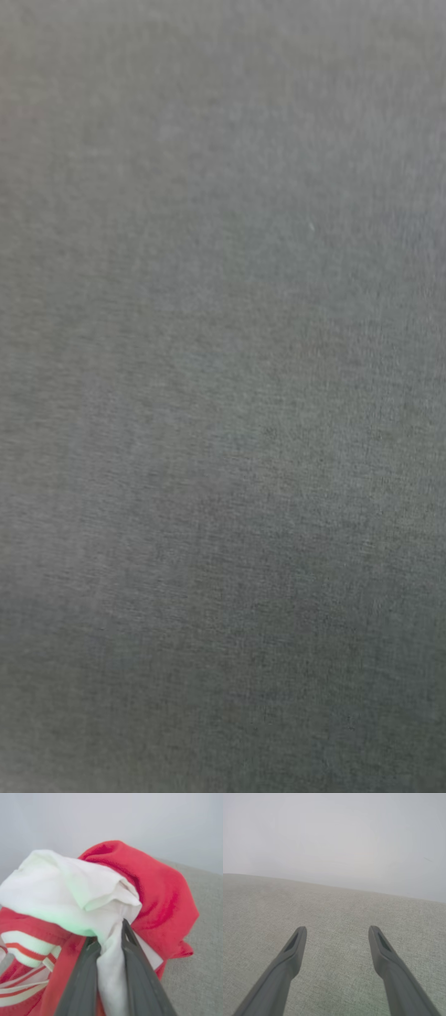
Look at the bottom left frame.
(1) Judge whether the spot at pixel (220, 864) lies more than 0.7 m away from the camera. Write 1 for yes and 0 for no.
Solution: 0
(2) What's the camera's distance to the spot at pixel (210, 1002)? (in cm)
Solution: 18 cm
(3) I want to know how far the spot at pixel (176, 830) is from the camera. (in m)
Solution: 0.37 m
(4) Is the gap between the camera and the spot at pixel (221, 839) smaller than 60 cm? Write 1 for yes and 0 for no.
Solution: 1
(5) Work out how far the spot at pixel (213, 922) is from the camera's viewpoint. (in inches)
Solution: 9 in
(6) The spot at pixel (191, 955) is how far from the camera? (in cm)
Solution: 21 cm
